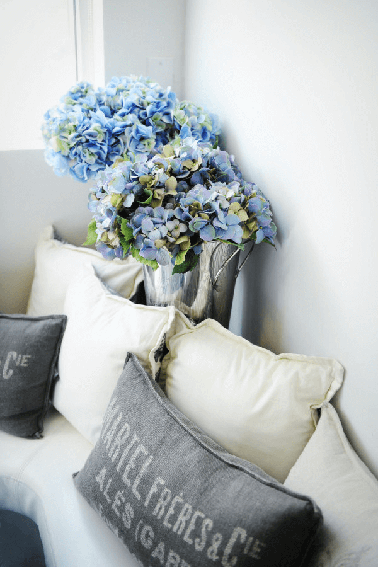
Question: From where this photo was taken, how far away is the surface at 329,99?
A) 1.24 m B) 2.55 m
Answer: A)

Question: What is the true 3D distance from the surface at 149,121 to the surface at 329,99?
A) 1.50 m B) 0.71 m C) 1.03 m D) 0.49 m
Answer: D)

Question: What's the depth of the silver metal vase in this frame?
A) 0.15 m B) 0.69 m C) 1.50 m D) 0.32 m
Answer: C)

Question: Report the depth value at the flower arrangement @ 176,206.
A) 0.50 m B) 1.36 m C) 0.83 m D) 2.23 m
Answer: B)

